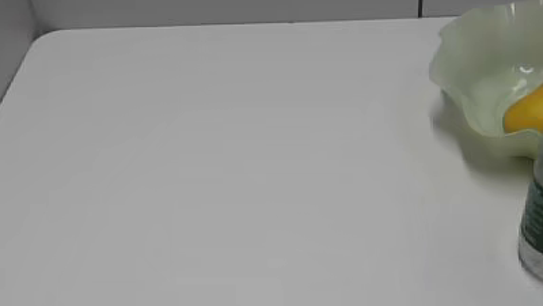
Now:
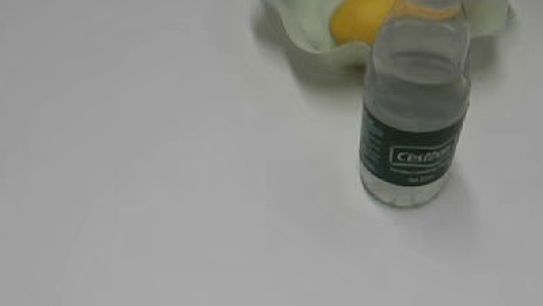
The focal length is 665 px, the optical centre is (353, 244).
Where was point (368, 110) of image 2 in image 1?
[537, 182]
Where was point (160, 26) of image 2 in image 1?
[352, 111]
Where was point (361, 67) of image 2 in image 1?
[530, 157]
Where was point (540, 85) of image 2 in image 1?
out of view
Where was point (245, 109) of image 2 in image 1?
[416, 183]
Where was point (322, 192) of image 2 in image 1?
[479, 261]
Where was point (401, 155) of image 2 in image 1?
out of view
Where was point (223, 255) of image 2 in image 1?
[381, 302]
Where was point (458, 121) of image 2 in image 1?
out of view
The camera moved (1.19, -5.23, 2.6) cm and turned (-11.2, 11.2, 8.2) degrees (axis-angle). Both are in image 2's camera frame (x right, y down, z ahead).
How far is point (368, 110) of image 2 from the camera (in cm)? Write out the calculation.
In image 1: (537, 182)
Lens distortion: small
With the camera's turn undone = (537, 182) rotated by (11.2, -11.2, -8.2) degrees = (387, 34)
Parallax in y = 34 - 110 = -76 px
Pixels from centre = 34 - 244 = -210 px
Depth = (focal length × move down - pixels from centre × move ahead) / parallax = (665 × (-5.23) - (-210) × 2.6) / (-76) = (-3477.95 - (-546)) / (-76) = -2931.95 / (-76) = 38.6 cm
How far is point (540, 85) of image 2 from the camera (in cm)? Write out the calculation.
In image 1: out of view, so can't triangulate
Depth ≈ 51.5 cm
